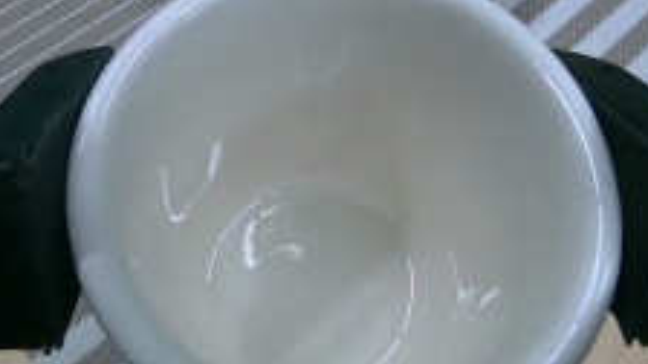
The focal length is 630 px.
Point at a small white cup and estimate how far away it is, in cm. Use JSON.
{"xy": [345, 212], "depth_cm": 11.6}
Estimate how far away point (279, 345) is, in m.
0.103
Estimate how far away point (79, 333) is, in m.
0.228
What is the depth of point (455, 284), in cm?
10.0
